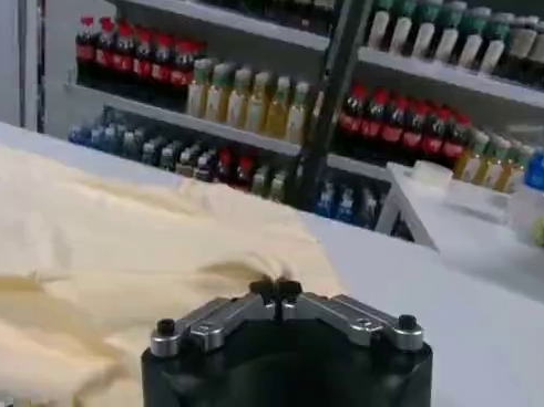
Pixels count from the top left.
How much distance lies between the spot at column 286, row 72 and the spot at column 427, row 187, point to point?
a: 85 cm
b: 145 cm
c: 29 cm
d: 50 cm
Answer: a
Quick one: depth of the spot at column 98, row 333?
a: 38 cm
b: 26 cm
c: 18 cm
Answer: b
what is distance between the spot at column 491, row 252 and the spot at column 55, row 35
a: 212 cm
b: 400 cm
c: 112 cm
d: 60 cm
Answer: a
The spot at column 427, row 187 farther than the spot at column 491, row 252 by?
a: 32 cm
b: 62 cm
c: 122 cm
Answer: a
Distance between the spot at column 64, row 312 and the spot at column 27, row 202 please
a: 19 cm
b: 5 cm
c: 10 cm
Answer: a
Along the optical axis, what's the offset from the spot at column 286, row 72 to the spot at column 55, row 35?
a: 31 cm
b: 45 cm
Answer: a
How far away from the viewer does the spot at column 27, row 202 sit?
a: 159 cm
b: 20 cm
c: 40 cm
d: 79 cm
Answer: c
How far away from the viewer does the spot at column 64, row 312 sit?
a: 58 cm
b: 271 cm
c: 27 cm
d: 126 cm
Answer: c
